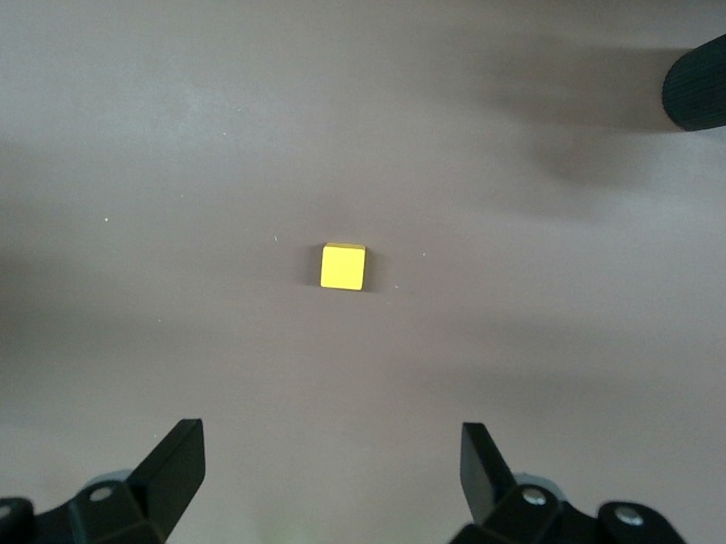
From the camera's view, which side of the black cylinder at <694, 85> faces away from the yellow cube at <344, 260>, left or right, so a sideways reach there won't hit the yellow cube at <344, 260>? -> right
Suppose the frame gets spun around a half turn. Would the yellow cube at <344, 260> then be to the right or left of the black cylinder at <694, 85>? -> right
